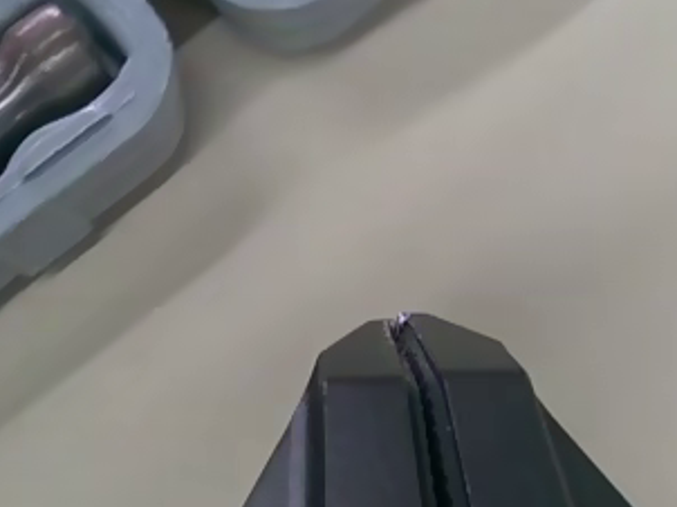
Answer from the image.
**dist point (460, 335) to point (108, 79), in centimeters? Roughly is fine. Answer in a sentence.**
The straight-line distance between point (460, 335) and point (108, 79) is 8 centimetres.

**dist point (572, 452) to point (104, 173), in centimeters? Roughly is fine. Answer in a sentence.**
The straight-line distance between point (572, 452) and point (104, 173) is 9 centimetres.

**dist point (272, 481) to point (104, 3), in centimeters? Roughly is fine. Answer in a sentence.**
The straight-line distance between point (272, 481) and point (104, 3) is 9 centimetres.

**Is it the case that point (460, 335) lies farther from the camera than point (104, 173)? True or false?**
false

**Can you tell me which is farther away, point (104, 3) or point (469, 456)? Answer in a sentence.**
Of the pair point (104, 3) and point (469, 456), the one farther out is point (104, 3).

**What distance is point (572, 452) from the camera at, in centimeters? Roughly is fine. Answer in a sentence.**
The depth at point (572, 452) is 7 centimetres.

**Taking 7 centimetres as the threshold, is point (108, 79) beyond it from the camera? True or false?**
true

